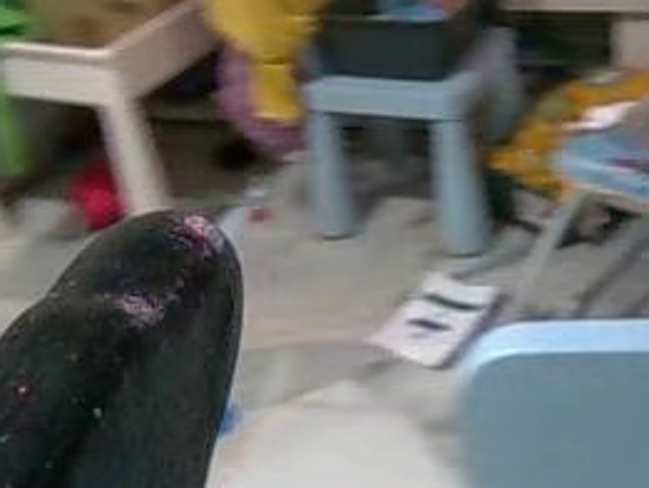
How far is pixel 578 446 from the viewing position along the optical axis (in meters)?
0.464

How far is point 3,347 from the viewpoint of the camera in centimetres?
8.0

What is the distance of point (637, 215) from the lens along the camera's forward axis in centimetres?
163.6

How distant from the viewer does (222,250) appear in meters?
0.106

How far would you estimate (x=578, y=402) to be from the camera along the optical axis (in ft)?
1.493

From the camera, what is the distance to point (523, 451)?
0.475m

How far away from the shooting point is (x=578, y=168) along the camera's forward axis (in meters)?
1.130
